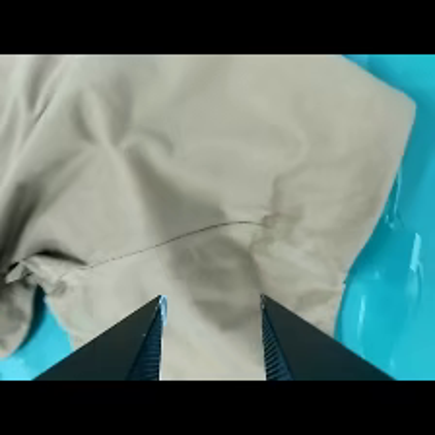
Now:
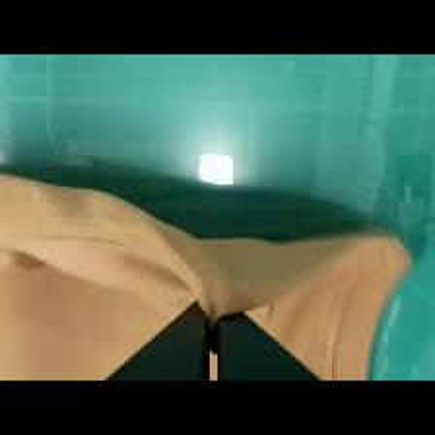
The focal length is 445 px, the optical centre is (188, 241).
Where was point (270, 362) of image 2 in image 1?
on the gripper
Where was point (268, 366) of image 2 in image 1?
on the gripper
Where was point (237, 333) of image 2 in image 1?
on the gripper
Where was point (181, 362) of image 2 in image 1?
on the gripper
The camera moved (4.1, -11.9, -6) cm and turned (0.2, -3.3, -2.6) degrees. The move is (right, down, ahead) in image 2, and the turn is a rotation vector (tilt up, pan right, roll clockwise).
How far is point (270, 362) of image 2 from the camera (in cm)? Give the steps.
Match in image 1: it moves with the camera, so can't triangulate
Depth: about 11.2 cm
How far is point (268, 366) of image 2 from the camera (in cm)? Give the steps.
Match in image 1: it moves with the camera, so can't triangulate
Depth: about 11.0 cm
